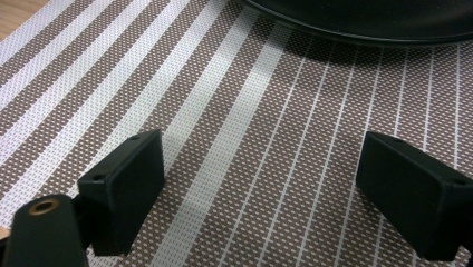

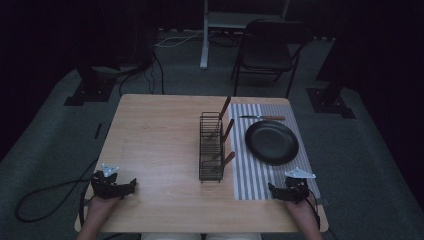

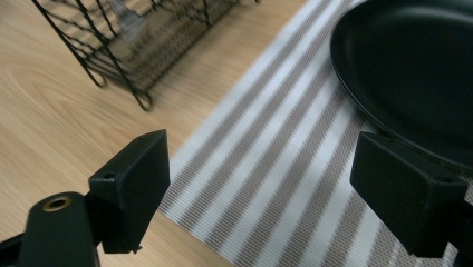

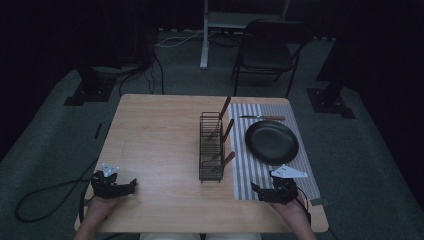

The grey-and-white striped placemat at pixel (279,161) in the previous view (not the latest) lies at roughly 19 cm from the camera.
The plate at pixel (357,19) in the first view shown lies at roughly 13 cm from the camera.
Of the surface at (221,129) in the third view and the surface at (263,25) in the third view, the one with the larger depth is the surface at (263,25) in the third view.
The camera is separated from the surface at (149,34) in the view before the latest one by 28 cm.
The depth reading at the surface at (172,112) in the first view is 12 cm.
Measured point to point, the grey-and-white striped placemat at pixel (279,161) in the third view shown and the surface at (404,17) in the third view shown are 21 cm apart.
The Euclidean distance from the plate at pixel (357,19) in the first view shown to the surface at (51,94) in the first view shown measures 16 cm.
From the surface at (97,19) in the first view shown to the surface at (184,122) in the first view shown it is 9 cm.
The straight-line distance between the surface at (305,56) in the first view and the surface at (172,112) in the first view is 8 cm.
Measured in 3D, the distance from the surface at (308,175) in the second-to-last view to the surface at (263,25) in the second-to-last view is 19 cm.
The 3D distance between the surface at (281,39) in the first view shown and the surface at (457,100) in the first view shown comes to 9 cm.
